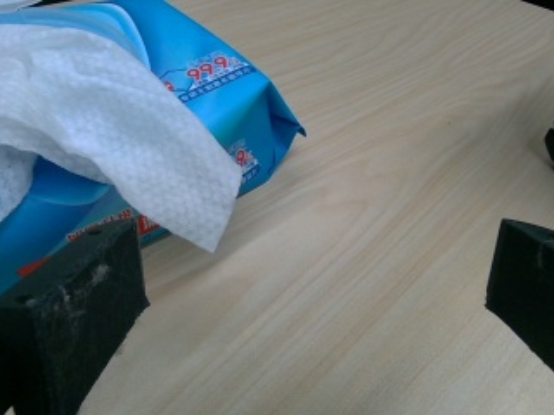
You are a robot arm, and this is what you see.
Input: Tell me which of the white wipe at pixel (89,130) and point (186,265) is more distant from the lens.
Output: Point (186,265).
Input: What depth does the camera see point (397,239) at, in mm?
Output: About 192 mm.
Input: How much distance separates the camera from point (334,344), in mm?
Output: About 152 mm.
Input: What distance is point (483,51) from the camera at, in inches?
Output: About 14.2 in.
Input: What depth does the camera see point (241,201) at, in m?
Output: About 0.202 m.
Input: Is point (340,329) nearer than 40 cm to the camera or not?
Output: Yes.
